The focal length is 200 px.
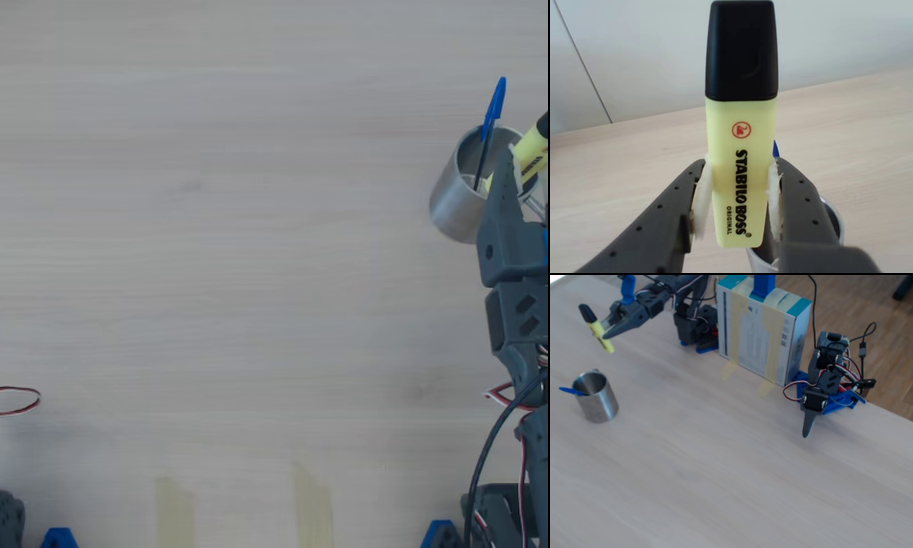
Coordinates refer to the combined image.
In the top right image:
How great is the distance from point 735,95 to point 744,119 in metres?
0.013

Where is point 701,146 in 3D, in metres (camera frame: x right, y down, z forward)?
(-0.037, -0.009, 0.496)

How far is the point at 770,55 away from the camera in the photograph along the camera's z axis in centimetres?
8.6

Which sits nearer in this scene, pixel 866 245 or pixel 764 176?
pixel 764 176

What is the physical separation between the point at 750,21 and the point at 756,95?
0.099 ft

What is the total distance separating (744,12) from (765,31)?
0.038 ft

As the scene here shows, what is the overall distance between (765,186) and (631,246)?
7.8 centimetres

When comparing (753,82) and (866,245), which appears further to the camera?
(866,245)

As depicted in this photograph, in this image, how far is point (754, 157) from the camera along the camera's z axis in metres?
0.107

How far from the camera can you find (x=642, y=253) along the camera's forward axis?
6.1 centimetres

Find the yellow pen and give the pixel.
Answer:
(739, 170)

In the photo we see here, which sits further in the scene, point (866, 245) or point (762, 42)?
point (866, 245)

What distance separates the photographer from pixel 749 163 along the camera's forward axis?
109 mm

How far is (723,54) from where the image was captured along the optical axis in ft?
0.280

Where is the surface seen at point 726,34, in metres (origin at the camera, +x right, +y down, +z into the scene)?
(0.004, -0.048, 0.083)

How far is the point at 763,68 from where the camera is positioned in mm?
88

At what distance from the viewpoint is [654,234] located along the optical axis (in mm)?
68

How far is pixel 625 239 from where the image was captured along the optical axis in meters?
0.066
